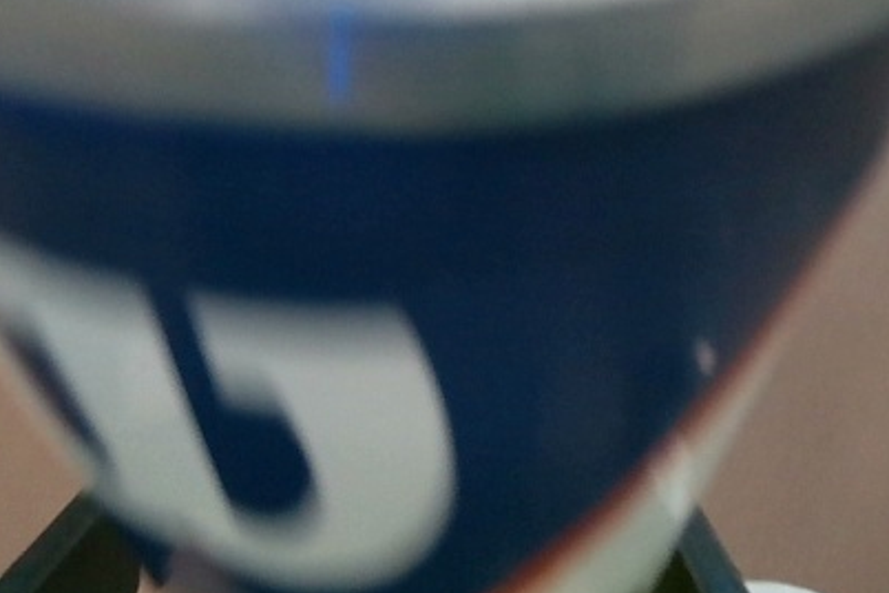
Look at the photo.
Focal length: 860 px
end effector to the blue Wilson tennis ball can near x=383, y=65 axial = 8.5 cm
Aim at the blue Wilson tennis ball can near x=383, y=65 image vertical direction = Up
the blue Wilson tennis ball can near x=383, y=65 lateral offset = 0.6 cm to the left
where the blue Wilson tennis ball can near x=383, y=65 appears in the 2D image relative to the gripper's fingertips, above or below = Above
